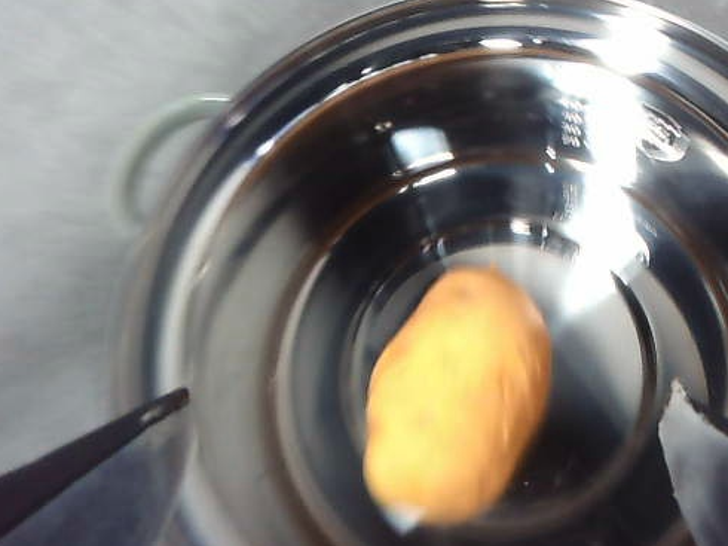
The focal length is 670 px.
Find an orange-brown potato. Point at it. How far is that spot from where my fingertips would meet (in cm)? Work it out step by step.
Where the fingertips would meet: at (430, 406), depth ≈ 13.4 cm
Orange-brown potato: at (456, 392), depth ≈ 22.5 cm
Forward = object depth - fingertip depth = 22.5 - 13.4 = 9.1 cm
Right of the fingertips ≈ 0.9 cm
Down from the fingertips ≈ 1.3 cm
Distance = √(forward² + right² + down²) = √(9.1² + 0.9² + 1.3²) = 9.2 cm
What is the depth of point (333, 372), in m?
0.28
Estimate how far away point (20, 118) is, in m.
0.45
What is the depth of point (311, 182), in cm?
25.3
